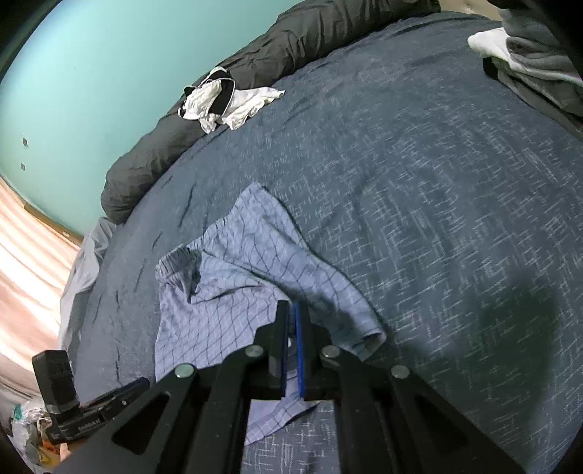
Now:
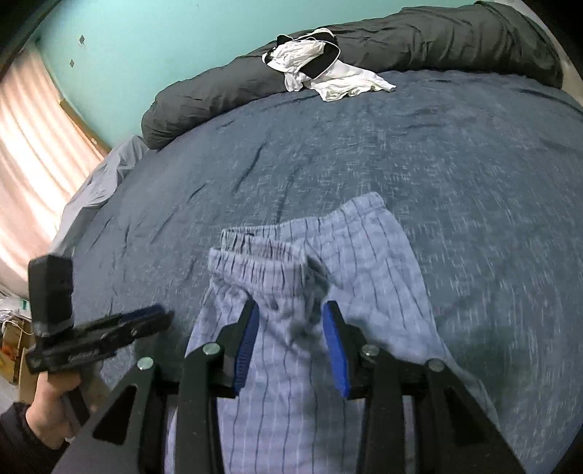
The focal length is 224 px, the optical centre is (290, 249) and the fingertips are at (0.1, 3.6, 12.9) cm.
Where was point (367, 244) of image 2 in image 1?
[251, 218]
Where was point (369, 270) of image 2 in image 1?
[253, 234]
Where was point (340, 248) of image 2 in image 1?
[236, 229]
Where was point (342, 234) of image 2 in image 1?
[237, 220]
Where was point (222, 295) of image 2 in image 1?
[164, 294]
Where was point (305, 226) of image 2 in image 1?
[216, 227]
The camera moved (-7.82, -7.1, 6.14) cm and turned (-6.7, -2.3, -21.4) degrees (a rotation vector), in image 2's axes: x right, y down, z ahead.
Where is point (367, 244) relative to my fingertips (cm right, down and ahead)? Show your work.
In image 1: (251, 218)
Lens distortion: small
Without the rotation = (251, 218) rotated by (6.7, 2.3, 21.4) degrees = (278, 181)
Parallax in x = 278 - 367 = -89 px
Pixels from centre = 278 - 290 = -12 px
Depth = (focal length * move right - pixels from centre * move ahead) / parallax = (224 * (-7.82) - (-12) * 6.14) / (-89) = (-1751.68 - (-73.68)) / (-89) = -1678 / (-89) = 18.9 cm
Right of the camera ≈ 6.8 cm
Down from the camera ≈ -0.4 cm
Offset = (right, down, depth) - fingertips = (6.8, -0.4, 18.9) - (0.1, 3.6, 12.9) = (6.7, -4.0, 6.0) cm
Between the fingers? no
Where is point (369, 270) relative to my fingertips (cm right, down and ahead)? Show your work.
In image 1: (253, 234)
Lens distortion: small
Without the rotation = (253, 234) rotated by (6.7, 2.3, 21.4) degrees = (274, 197)
Parallax in x = 274 - 369 = -95 px
Pixels from centre = 274 - 290 = -16 px
Depth = (focal length * move right - pixels from centre * move ahead) / parallax = (224 * (-7.82) - (-16) * 6.14) / (-95) = (-1751.68 - (-98.24)) / (-95) = -1653.44 / (-95) = 17.4 cm
Right of the camera ≈ 6.4 cm
Down from the camera ≈ 1.7 cm
Offset = (right, down, depth) - fingertips = (6.4, 1.7, 17.4) - (0.1, 3.6, 12.9) = (6.3, -1.9, 4.5) cm
Between the fingers? no
